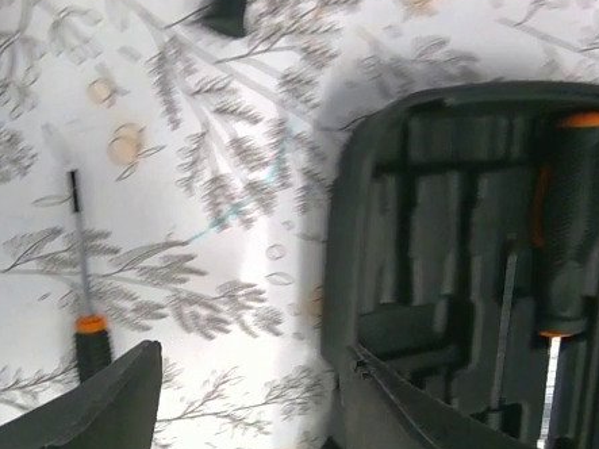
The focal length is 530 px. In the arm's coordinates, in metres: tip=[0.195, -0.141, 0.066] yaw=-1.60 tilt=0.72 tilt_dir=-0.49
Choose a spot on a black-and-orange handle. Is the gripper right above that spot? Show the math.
Black-and-orange handle: at (91, 329)
Spot straight below the gripper: (196, 305)
Offset right in the image ≈ -0.039 m
Offset up in the image ≈ -0.001 m
Image right, in the arm's axes = (cos(yaw), sin(yaw)) = (cos(-1.60), sin(-1.60)) = (-0.029, -1.000)
Image up, in the arm's axes = (-sin(yaw), cos(yaw)) = (1.000, -0.029)
Move = offset right × image right + offset up × image up = -0.039 × (-0.029, -1.000) + (-0.001) × (1.000, -0.029) = (0.000, 0.039) m
Goal = tip + move = (0.195, -0.141) + (0.000, 0.039) = (0.195, -0.102) m
Distance to move = √(0.000² + 0.039²) = 0.039 m
Lined up (within 0.02 m)? 0.039 ≥ 0.02, so no
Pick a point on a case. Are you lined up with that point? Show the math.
Case: at (434, 188)
Spot straight below the gripper: (196, 305)
Offset right in the image ≈ 0.087 m
Offset up in the image ≈ 0.045 m
Image right, in the arm's axes = (cos(yaw), sin(yaw)) = (cos(-1.60), sin(-1.60)) = (-0.029, -1.000)
Image up, in the arm's axes = (-sin(yaw), cos(yaw)) = (1.000, -0.029)
Move = offset right × image right + offset up × image up = 0.087 × (-0.029, -1.000) + 0.045 × (1.000, -0.029) = (0.042, -0.088) m
Goal = tip + move = (0.195, -0.141) + (0.042, -0.088) = (0.237, -0.229) m
Distance to move = √(0.042² + (-0.088)²) = 0.098 m
Lined up (within 0.02 m)? 0.098 ≥ 0.02, so no
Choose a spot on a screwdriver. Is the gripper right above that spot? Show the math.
Screwdriver: at (572, 191)
Spot straight below the gripper: (196, 305)
Offset right in the image ≈ 0.153 m
Offset up in the image ≈ 0.042 m
Image right, in the arm's axes = (cos(yaw), sin(yaw)) = (cos(-1.60), sin(-1.60)) = (-0.029, -1.000)
Image up, in the arm's axes = (-sin(yaw), cos(yaw)) = (1.000, -0.029)
Move = offset right × image right + offset up × image up = 0.153 × (-0.029, -1.000) + 0.042 × (1.000, -0.029) = (0.038, -0.154) m
Goal = tip + move = (0.195, -0.141) + (0.038, -0.154) = (0.233, -0.295) m
Distance to move = √(0.038² + (-0.154)²) = 0.159 m
Lined up (within 0.02 m)? 0.159 ≥ 0.02, so no
